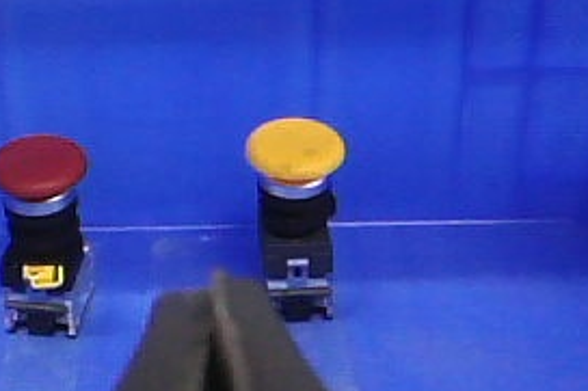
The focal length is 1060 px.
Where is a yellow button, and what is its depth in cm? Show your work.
Position in the image: (292, 152)
Opposite edges: (247, 150), (344, 150)
Span in the image = 344 - 247 = 97 px
True span ≈ 3.8 cm
Depth = focal length × true span / span in the image = 1060 × 3.8 / 97 = 41.5 cm
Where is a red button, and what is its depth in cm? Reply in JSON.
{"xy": [33, 169], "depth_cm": 41.1}
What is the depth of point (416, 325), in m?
0.438
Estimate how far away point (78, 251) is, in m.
0.432
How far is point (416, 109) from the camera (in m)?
0.473
